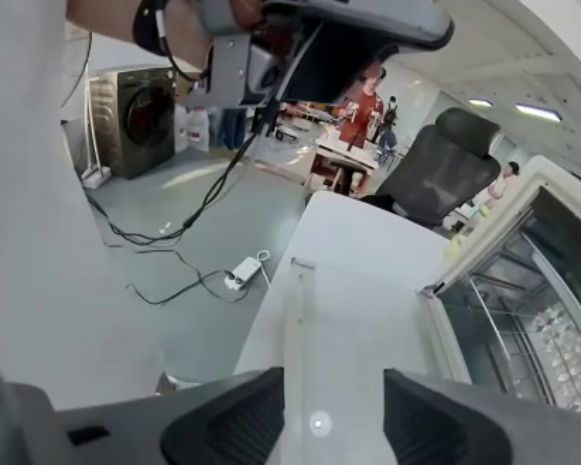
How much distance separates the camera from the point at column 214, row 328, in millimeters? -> 923
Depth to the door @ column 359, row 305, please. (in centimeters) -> 26.5
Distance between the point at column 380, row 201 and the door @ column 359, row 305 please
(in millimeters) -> 952
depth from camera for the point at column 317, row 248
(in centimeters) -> 35.2
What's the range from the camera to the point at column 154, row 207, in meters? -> 1.481
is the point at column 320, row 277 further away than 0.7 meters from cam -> no
